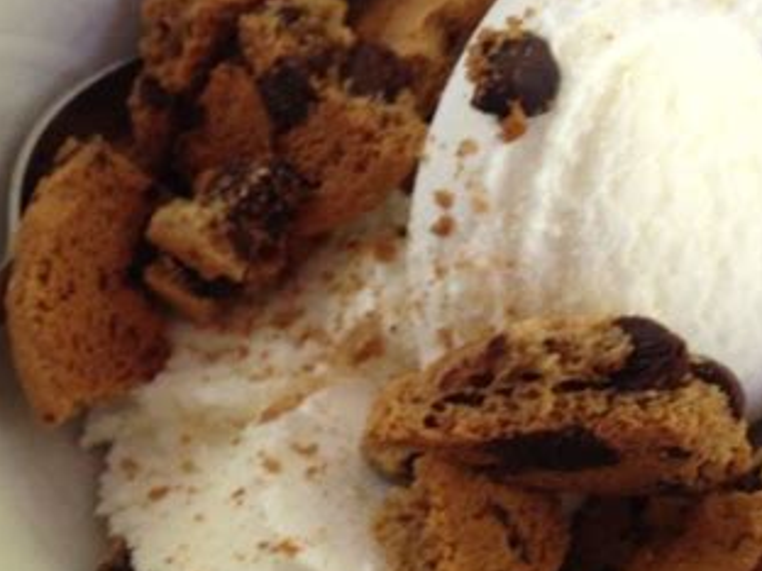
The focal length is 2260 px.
distance from the cookie crumb at pixel x=511, y=76 to the chocolate chip at pixel x=555, y=450 is roughly 2 inches
distance from the scoop of vanilla ice cream at pixel x=648, y=150 to the spot at x=40, y=267 is roughly 3 inches
distance from the spot at x=169, y=316 to the golden brown cookie at pixel x=570, y=411 is roughly 3 inches
distance from the spot at x=304, y=69 to the spot at x=89, y=374 is roughly 2 inches
The golden brown cookie at pixel x=570, y=411 sits 10 inches from the camera.
